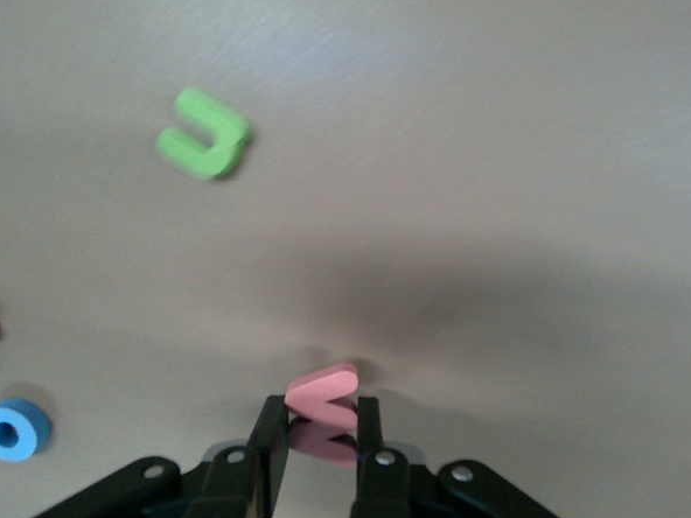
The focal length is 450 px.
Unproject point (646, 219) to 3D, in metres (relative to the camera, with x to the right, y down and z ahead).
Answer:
(0.102, -0.013, 0.150)

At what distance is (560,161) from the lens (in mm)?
148

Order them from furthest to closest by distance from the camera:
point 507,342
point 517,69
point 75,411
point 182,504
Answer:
point 75,411
point 507,342
point 517,69
point 182,504

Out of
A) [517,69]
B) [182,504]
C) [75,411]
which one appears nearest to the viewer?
[182,504]

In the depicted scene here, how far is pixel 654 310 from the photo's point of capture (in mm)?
157

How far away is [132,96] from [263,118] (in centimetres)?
4.6

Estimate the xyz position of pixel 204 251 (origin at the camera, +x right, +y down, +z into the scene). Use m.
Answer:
(-0.051, -0.003, 0.165)

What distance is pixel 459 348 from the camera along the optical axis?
16.6 cm

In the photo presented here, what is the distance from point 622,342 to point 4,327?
235mm

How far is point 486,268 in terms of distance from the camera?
0.520 feet

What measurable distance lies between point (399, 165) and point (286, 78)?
1.86 inches

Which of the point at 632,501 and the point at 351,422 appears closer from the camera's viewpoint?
the point at 351,422

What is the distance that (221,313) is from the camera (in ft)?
0.558

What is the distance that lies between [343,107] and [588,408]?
0.467ft

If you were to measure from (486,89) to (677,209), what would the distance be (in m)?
0.077

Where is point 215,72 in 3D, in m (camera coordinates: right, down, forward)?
(-0.043, -0.062, 0.151)

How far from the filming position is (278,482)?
0.139 meters

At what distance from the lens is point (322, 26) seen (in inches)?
5.71

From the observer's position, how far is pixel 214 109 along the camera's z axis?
0.146 metres

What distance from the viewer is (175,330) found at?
0.568ft

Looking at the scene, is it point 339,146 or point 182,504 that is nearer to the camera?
point 182,504

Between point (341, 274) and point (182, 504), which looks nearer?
point (182, 504)

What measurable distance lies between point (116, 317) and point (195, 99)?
88mm
